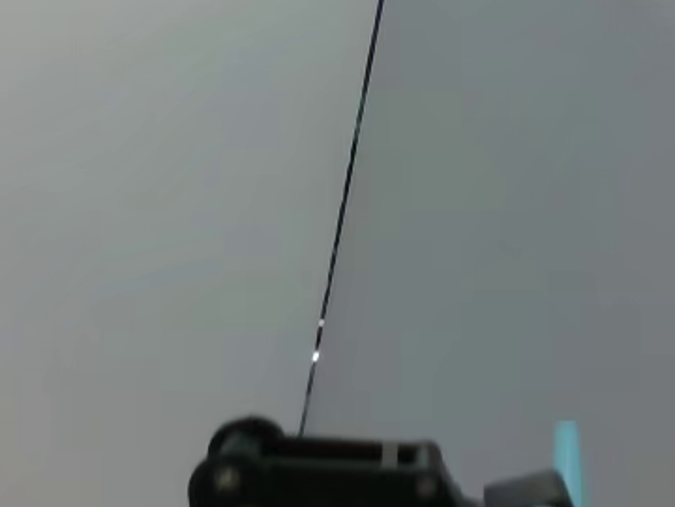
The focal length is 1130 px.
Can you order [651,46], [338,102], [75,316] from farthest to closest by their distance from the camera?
1. [338,102]
2. [75,316]
3. [651,46]

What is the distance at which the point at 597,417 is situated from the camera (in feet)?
2.203

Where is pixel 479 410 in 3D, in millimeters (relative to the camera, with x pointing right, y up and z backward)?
(93, -103, -754)

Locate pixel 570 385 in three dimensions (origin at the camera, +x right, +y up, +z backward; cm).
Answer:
(14.1, -8.0, -69.4)

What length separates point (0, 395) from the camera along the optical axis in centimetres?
78.4

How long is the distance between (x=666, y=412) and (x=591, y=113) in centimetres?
20.1

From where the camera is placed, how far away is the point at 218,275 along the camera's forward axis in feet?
2.892

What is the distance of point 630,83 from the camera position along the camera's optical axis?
706 millimetres

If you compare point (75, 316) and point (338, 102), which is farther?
point (338, 102)

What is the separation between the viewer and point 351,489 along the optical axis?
0.221 m

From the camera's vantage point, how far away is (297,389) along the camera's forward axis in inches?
35.81

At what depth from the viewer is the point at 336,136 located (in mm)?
943

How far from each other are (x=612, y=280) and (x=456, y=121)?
0.200 m

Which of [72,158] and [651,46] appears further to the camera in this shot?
[72,158]

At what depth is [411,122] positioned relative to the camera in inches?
34.30

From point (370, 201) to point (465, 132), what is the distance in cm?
11.1

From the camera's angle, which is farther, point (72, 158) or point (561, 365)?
point (72, 158)

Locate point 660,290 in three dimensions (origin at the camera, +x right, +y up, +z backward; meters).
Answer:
(0.186, -0.021, -0.656)

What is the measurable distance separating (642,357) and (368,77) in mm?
367

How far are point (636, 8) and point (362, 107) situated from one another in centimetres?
26.6

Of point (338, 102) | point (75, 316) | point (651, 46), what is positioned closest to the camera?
point (651, 46)

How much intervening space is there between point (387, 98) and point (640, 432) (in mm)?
364

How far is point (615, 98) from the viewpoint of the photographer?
714mm
